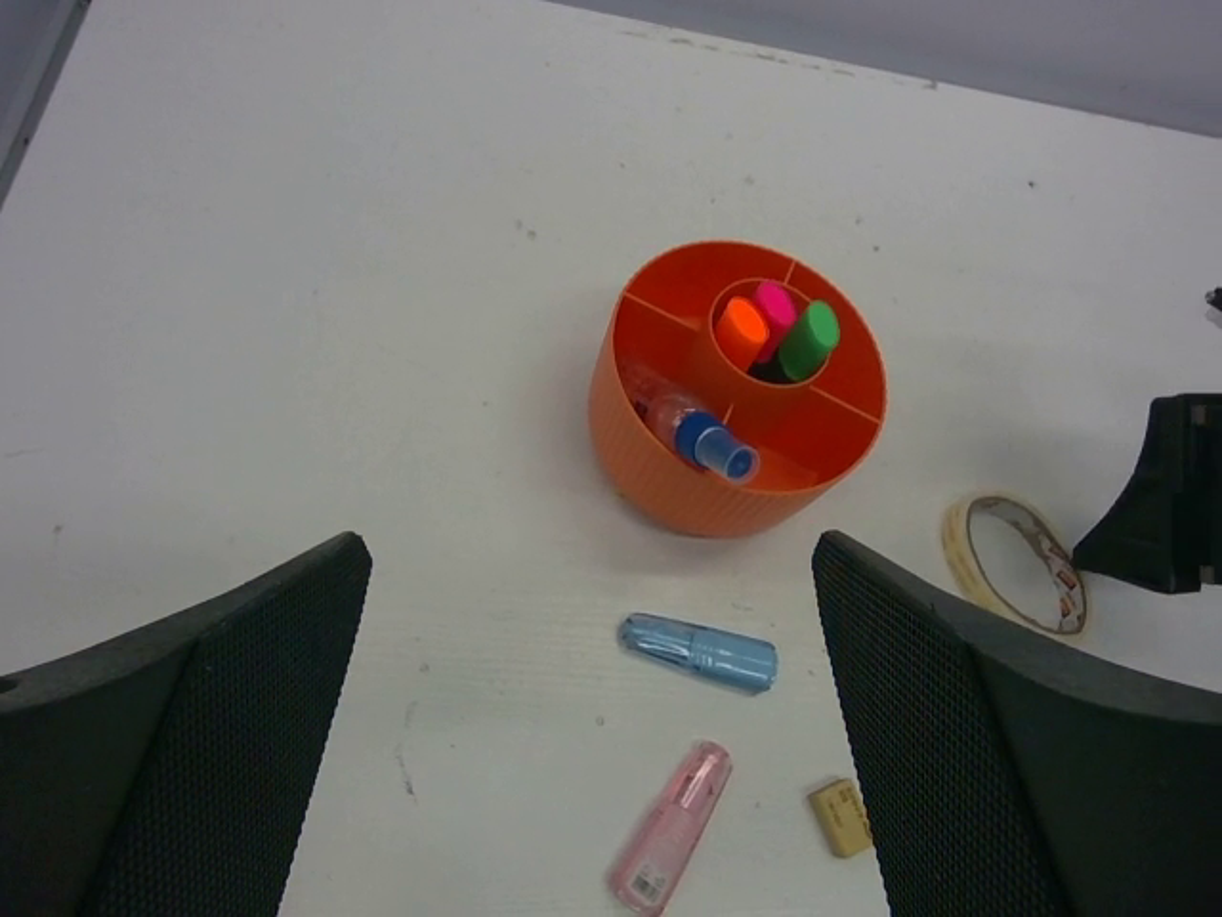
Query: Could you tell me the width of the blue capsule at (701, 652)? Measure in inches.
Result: 1.0 in
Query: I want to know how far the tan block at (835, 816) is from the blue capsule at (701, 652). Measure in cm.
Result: 10.5 cm
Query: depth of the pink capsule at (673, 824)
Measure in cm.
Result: 35.6 cm
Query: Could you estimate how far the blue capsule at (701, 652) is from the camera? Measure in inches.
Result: 15.4 in
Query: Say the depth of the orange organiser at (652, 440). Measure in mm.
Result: 343 mm
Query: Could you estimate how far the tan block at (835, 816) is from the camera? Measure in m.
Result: 0.374 m
